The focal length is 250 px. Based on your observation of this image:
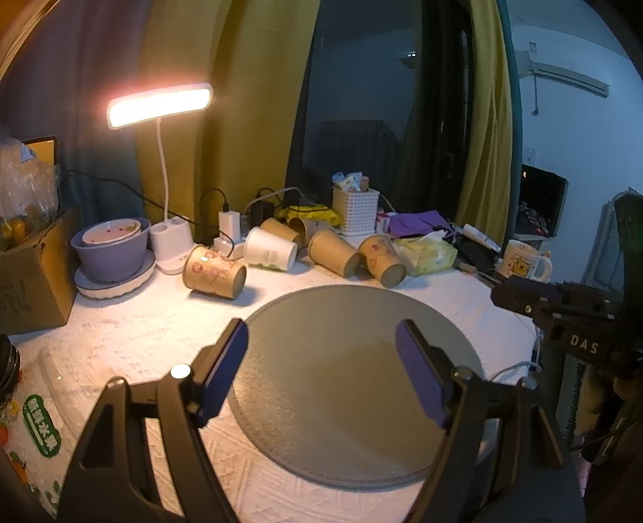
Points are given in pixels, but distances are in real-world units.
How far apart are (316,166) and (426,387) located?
0.70 meters

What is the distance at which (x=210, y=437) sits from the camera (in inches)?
6.19

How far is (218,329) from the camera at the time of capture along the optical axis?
0.29 metres

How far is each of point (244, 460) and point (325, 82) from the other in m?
0.82

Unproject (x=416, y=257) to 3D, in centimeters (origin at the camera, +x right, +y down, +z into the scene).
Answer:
(18.4, -0.6, 44.7)

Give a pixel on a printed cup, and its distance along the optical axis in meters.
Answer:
[214, 272], 0.326 meters

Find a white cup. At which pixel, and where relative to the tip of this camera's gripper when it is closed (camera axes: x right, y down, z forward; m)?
(270, 250), offset (-0.086, -0.054, 0.291)

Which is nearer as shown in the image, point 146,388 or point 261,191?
point 146,388

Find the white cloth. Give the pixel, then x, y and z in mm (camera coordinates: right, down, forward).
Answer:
(133, 322), at (-258, 84, 260)

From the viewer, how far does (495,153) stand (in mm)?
892

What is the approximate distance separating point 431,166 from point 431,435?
119.1 centimetres

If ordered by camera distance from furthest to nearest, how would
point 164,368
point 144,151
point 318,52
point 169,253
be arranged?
1. point 318,52
2. point 169,253
3. point 144,151
4. point 164,368

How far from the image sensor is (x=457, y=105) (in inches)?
35.46

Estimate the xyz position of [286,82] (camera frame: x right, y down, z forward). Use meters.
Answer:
(-0.073, -0.383, 0.426)

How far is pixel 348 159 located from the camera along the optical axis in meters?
0.79

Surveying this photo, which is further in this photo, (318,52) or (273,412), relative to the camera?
(318,52)

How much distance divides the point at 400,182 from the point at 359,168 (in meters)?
0.38

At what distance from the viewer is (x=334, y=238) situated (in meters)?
0.45

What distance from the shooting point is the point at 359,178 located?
0.62 m

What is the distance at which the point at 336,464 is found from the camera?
0.15m
